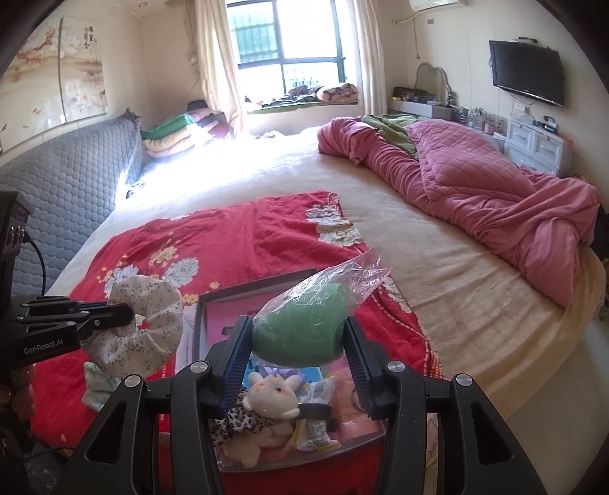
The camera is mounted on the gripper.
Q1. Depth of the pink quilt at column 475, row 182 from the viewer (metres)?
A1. It's 0.497 metres away.

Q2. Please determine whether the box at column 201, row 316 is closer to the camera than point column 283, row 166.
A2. Yes.

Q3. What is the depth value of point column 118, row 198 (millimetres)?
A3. Maybe 1085 millimetres.

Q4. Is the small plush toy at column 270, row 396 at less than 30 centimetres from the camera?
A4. Yes.

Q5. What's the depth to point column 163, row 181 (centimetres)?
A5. About 118.1 centimetres from the camera.

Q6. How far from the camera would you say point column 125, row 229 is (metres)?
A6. Maybe 0.748 metres.

